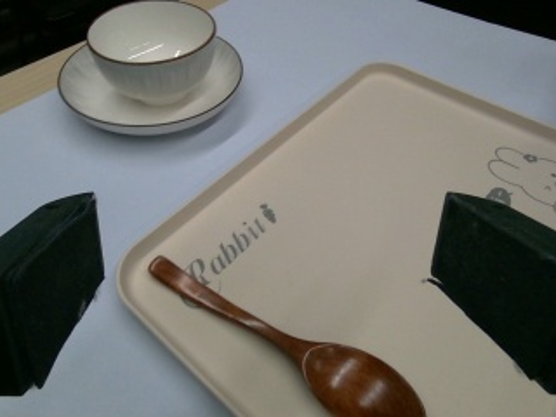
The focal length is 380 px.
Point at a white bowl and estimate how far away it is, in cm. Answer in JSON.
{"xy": [150, 37], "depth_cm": 37.7}
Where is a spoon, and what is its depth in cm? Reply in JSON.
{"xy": [357, 386], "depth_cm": 19.9}
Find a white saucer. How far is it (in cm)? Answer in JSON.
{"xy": [110, 110], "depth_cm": 36.8}
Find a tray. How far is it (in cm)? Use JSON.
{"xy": [304, 237], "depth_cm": 28.6}
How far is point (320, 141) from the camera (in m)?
0.35
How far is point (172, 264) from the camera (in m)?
0.26
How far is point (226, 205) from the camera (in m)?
0.30
